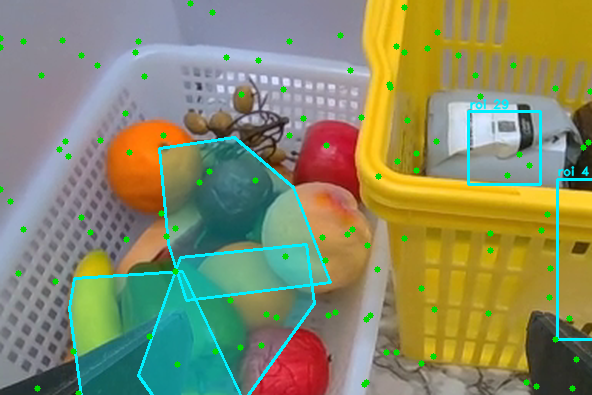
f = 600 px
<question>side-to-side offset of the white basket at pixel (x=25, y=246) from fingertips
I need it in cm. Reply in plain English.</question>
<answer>Approximately 24 centimetres left.</answer>
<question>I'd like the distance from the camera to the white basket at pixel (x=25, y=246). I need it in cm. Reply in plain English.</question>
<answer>Somewhere near 42 centimetres.</answer>
